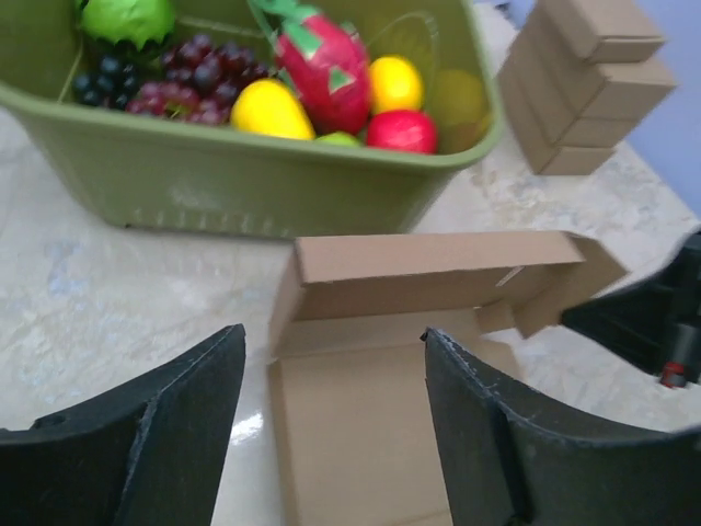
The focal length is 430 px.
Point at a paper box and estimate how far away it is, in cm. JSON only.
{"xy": [563, 126], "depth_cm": 50.6}
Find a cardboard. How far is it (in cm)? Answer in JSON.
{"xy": [624, 92], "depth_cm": 45.1}
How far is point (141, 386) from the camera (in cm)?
9.1
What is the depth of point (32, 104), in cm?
24.3
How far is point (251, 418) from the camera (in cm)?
35.0
